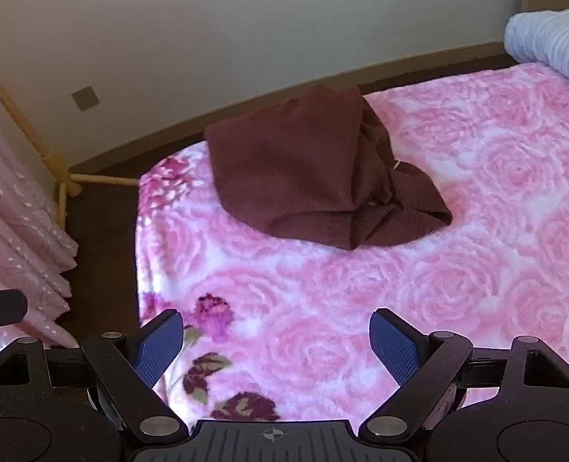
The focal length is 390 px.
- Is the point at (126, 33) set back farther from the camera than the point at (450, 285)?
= yes
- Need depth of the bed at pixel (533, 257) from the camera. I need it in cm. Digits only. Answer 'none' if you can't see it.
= 39.3
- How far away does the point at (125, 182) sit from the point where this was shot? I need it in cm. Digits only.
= 125.2
